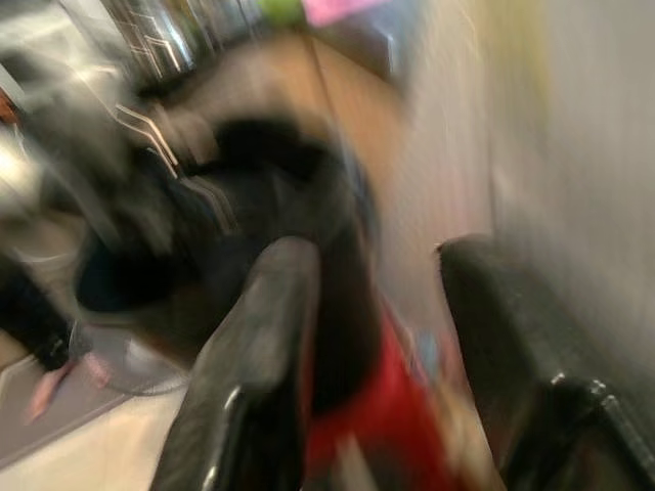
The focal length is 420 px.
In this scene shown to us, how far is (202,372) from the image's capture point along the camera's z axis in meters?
0.059

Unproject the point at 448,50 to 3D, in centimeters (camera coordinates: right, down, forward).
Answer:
(7.2, -11.3, 24.6)

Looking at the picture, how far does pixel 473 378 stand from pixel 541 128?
176 millimetres

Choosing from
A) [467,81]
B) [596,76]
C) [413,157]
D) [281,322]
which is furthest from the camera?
[413,157]

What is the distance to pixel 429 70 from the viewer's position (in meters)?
0.269

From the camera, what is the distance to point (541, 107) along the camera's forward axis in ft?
0.667

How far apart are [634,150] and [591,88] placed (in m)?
0.031

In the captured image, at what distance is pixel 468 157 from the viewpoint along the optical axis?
10.75 inches

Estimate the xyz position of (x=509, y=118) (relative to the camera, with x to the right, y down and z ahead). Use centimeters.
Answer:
(10.0, -6.8, 22.9)

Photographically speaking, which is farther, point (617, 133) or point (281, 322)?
point (617, 133)

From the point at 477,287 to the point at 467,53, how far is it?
7.90 inches

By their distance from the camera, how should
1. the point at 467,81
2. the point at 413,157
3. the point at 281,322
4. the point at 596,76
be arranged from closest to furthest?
the point at 281,322
the point at 596,76
the point at 467,81
the point at 413,157

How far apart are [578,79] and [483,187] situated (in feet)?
0.349

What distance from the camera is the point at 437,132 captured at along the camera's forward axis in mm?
290

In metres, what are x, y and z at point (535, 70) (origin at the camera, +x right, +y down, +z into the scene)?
(0.098, -0.081, 0.195)

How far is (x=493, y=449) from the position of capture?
2.84 inches

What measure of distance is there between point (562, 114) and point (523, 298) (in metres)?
0.162

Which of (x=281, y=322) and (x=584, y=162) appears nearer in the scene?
(x=281, y=322)

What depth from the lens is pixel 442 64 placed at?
0.255 metres

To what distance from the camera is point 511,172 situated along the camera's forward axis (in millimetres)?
249

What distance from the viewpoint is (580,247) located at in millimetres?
228

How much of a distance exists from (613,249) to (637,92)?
0.084 meters

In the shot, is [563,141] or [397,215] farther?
[397,215]
